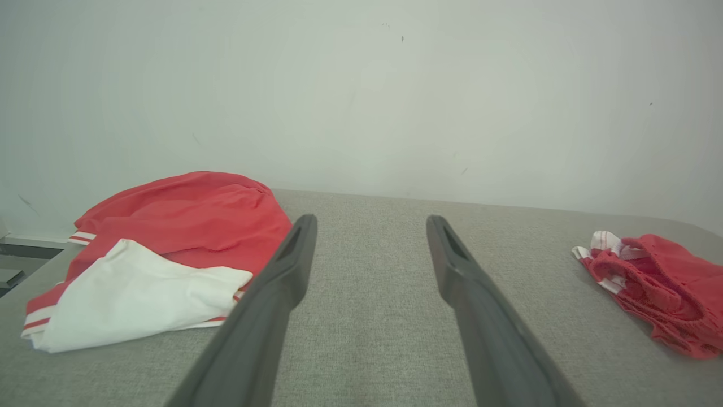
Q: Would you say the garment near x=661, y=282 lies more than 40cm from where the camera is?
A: nope
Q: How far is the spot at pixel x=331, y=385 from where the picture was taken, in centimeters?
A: That's 18.4cm.
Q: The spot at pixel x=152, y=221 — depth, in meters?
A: Around 0.261m.
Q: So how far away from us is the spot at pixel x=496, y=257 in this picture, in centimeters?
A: It's about 31.7cm away.
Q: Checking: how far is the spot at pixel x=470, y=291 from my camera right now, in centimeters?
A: Around 7.4cm.
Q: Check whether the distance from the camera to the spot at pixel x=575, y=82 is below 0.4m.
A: nope
